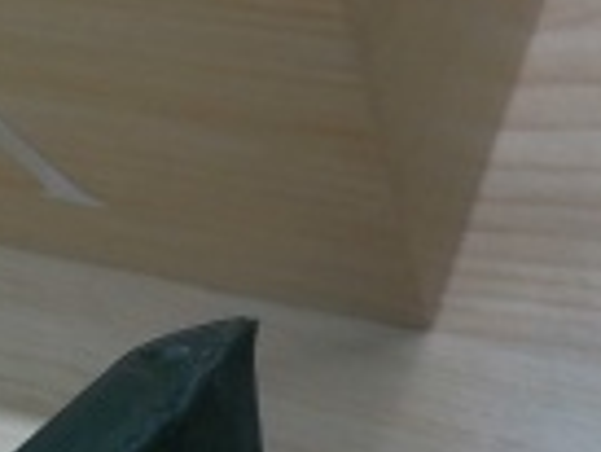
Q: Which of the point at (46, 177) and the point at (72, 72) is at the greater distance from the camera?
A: point at (46, 177)
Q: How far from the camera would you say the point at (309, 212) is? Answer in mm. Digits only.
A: 134
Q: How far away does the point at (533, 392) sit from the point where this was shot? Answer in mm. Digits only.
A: 137
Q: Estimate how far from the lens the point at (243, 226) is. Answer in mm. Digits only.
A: 143
